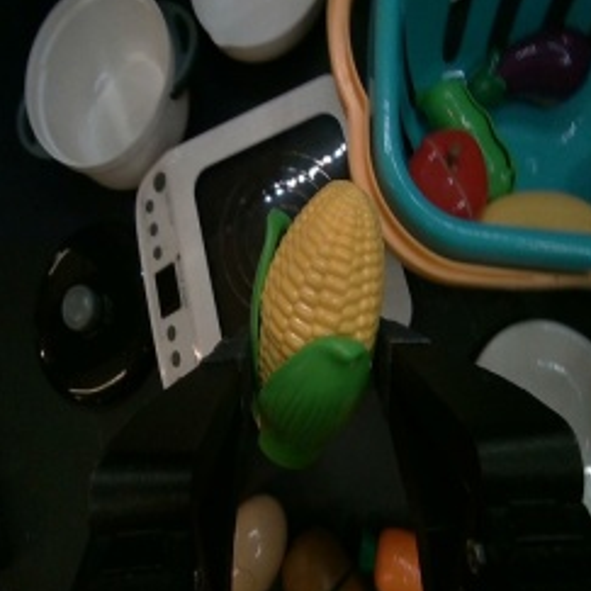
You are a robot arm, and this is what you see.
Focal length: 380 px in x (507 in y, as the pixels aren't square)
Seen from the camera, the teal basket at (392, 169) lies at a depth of seventeen centimetres.
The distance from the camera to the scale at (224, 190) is twenty-nine centimetres.
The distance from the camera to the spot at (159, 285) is thirty centimetres.
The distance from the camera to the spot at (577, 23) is twenty-six centimetres.
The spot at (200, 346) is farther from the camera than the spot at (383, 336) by fifteen centimetres.
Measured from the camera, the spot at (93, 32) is thirty-two centimetres away.
